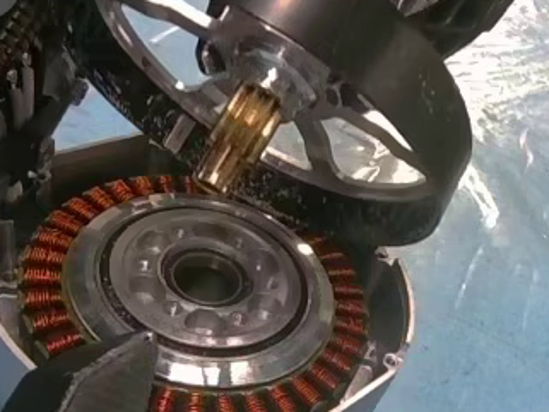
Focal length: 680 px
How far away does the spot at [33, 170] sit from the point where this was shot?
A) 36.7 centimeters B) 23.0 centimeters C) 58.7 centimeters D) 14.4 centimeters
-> D
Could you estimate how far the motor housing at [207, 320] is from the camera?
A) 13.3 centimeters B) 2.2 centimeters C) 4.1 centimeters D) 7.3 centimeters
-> A
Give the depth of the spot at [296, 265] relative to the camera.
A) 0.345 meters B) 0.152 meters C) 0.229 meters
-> B
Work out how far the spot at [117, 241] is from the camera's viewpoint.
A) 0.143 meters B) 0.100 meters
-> A
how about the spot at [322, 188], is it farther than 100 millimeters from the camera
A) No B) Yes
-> B
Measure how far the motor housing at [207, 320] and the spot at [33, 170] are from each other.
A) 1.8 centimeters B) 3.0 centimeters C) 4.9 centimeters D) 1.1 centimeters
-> C
